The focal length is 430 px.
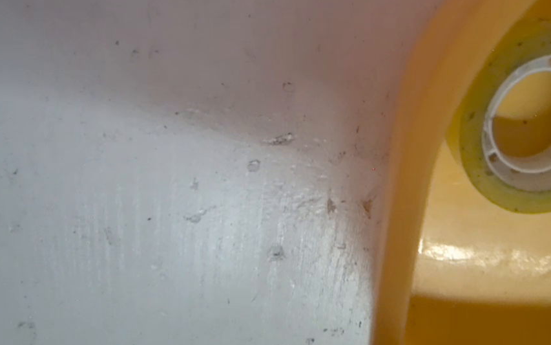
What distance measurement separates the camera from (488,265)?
0.466 feet

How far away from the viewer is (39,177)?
0.479 feet

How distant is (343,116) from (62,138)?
0.272 feet

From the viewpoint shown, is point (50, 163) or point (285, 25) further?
point (50, 163)

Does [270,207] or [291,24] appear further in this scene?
[270,207]

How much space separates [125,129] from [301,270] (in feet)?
0.228

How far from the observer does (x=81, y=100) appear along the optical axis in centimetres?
13.5

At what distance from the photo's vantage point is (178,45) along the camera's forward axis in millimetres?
126

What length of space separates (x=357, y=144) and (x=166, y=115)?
0.057 metres

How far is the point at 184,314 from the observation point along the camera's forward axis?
16.2 cm

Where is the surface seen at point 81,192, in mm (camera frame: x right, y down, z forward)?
(-58, 5, 147)

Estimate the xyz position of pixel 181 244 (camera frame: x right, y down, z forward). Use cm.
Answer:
(-2.9, 2.2, 15.1)

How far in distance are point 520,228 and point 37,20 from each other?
155 millimetres

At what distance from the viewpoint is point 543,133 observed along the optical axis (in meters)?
0.119

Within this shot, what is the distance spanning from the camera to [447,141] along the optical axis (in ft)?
0.407

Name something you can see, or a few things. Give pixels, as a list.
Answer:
- yellowish-clear tape roll [550, 202]

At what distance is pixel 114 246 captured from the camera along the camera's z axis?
0.504ft
